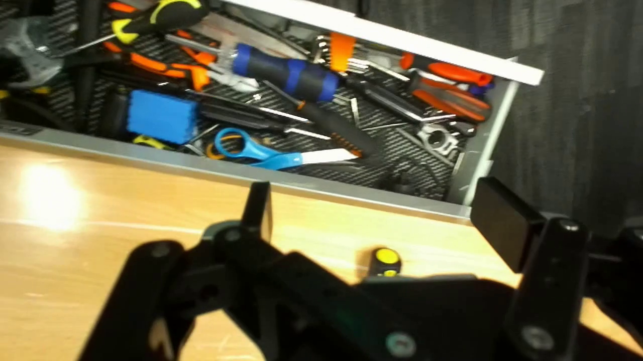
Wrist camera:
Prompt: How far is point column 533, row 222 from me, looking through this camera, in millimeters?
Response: Depth: 117 mm.

